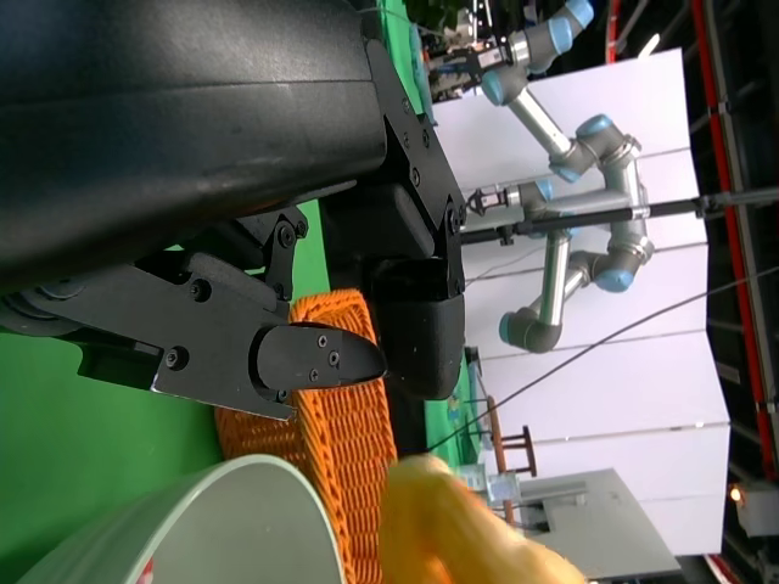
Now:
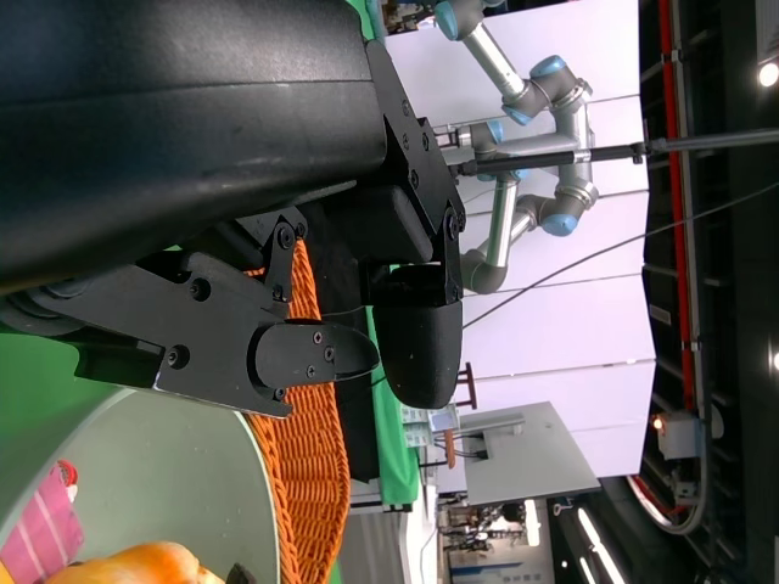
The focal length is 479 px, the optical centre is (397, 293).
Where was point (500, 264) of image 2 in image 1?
[555, 322]
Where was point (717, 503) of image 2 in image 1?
out of view
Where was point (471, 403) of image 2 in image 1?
[531, 469]
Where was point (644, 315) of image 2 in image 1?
[712, 374]
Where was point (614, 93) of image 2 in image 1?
[662, 147]
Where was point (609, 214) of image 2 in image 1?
[667, 269]
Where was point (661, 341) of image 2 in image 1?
[735, 403]
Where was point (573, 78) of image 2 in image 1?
[621, 135]
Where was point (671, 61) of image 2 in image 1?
[718, 113]
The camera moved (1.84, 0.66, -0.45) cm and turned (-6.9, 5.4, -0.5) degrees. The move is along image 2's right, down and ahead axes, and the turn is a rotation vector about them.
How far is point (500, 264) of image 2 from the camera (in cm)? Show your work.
In image 1: (555, 322)
Lens distortion: small
Without the rotation = (555, 322) rotated by (6.9, -5.4, 0.5) degrees = (506, 265)
Parallax in x = 506 - 500 = 6 px, too small to triangulate
Estimated depth ≈ 160.0 cm
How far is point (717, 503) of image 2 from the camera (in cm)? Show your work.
In image 1: out of view, so can't triangulate
Estimated depth ≈ 428.5 cm
